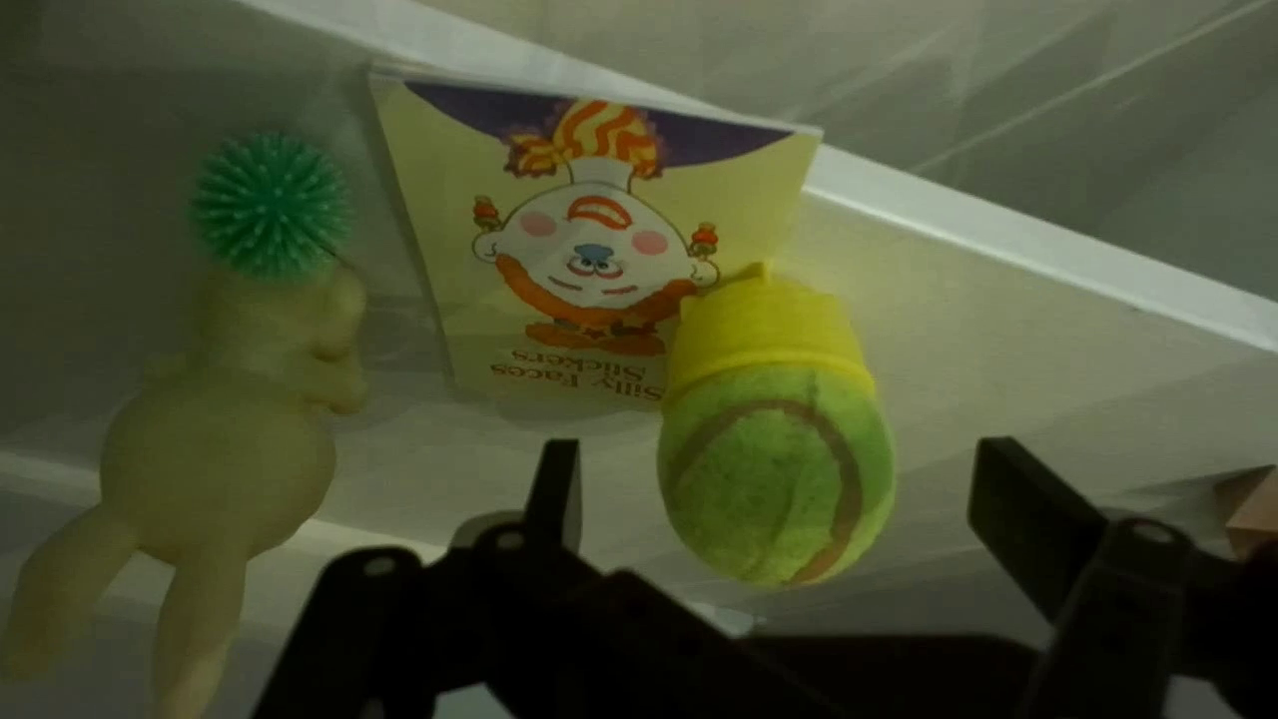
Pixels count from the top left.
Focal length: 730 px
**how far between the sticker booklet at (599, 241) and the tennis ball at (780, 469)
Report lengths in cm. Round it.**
About 8 cm.

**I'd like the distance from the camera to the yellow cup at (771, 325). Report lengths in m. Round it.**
About 0.19 m.

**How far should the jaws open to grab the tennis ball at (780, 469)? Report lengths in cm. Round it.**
About 6 cm.

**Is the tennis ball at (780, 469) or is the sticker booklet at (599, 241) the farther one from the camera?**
The sticker booklet.

